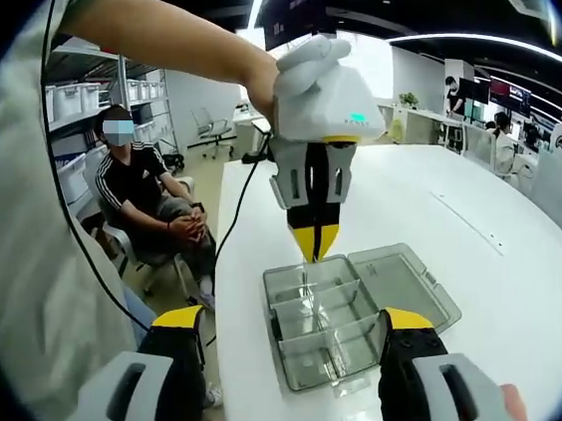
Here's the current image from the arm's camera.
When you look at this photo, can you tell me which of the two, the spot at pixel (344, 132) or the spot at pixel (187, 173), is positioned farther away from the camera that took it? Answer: The spot at pixel (187, 173).
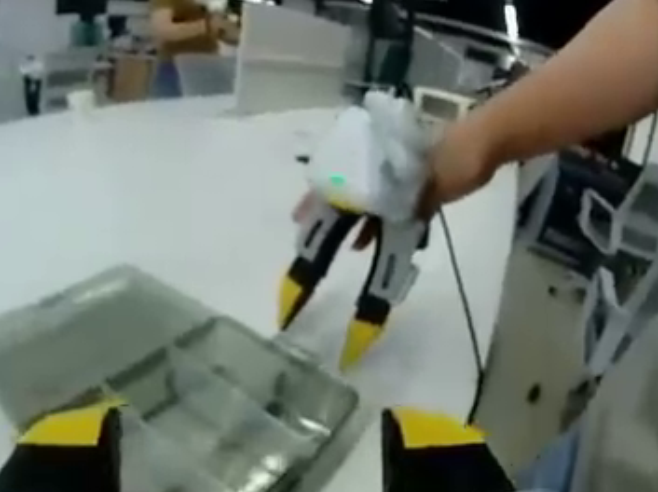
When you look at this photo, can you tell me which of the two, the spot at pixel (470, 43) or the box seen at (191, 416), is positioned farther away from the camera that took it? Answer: The spot at pixel (470, 43).
